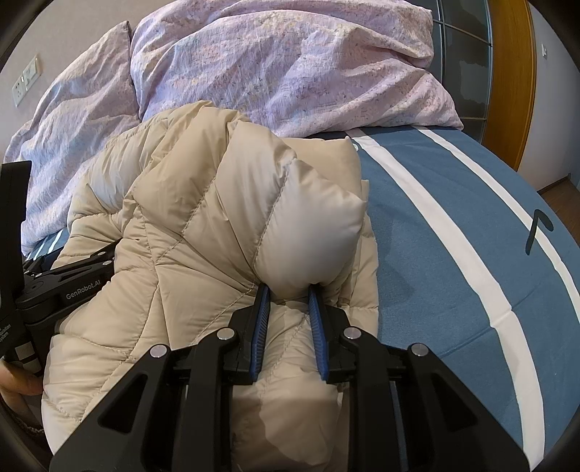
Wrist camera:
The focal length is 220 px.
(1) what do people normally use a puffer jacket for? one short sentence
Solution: It's worn to keep warm in cold weather.
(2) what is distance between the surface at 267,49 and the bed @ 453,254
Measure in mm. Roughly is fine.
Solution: 322 mm
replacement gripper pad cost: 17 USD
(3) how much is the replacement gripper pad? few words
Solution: 17 USD
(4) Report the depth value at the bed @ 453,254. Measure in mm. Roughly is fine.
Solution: 142 mm
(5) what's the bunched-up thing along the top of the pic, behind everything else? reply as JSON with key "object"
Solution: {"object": "duvet"}
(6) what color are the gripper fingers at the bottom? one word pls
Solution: Black
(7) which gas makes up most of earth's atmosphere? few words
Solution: Nitrogen
